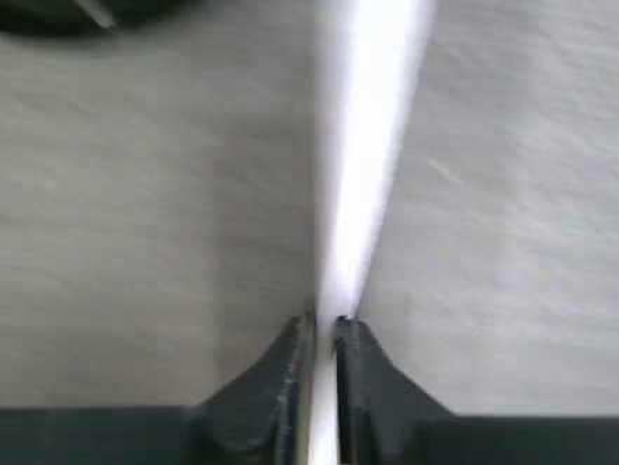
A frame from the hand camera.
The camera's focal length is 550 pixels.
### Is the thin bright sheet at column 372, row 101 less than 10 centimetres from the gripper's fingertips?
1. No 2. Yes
2

